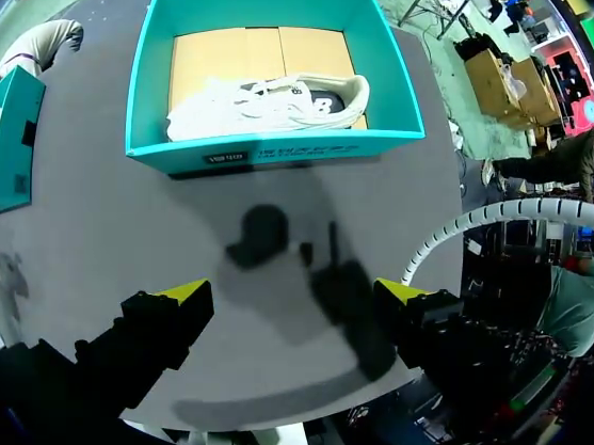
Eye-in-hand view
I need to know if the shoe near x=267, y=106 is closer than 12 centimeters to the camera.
Nope
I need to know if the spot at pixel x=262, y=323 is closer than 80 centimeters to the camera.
Yep
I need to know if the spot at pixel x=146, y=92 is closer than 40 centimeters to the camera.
Yep
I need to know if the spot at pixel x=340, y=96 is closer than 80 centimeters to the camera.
Yep
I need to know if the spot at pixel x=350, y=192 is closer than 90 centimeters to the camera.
Yep
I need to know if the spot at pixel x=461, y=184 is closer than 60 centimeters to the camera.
Nope
